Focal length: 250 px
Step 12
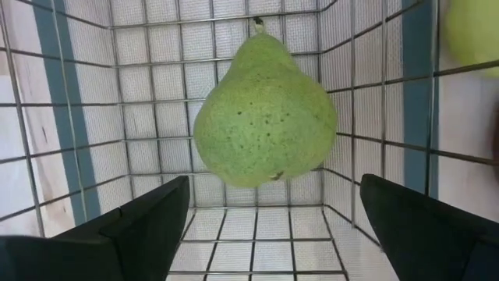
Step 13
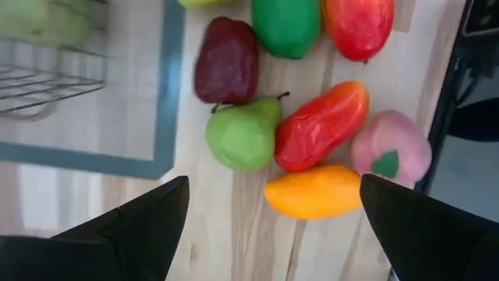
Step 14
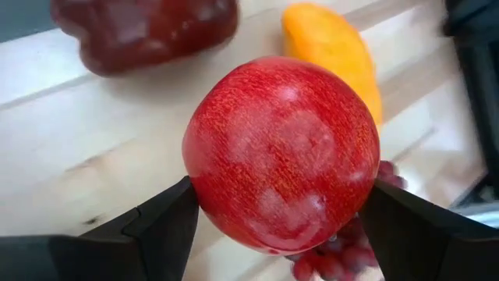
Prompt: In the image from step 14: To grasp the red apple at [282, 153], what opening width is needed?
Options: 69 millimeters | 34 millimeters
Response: 69 millimeters

